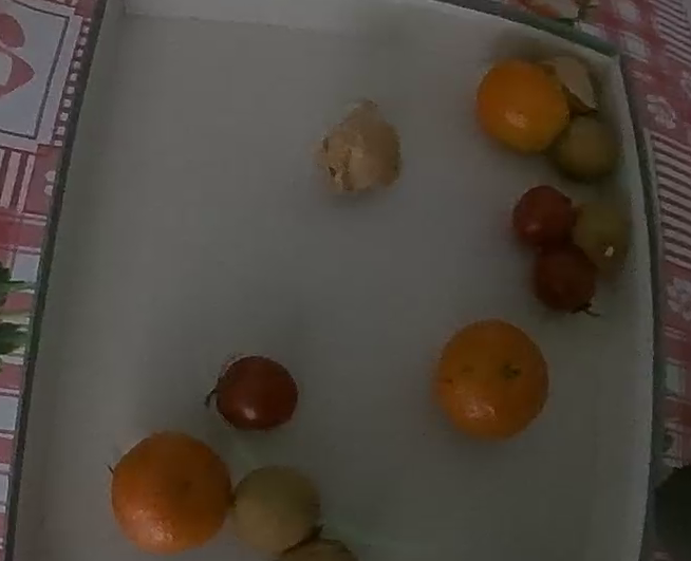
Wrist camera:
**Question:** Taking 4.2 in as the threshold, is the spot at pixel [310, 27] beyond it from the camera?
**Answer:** yes

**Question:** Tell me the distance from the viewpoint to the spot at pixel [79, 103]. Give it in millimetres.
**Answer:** ~199 mm

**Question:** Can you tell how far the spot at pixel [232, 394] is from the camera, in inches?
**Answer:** ~7.5 in

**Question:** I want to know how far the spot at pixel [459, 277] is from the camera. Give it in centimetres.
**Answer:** ~23.5 cm

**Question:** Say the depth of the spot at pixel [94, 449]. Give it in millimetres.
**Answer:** ~194 mm

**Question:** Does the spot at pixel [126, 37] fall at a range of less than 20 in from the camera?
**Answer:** yes

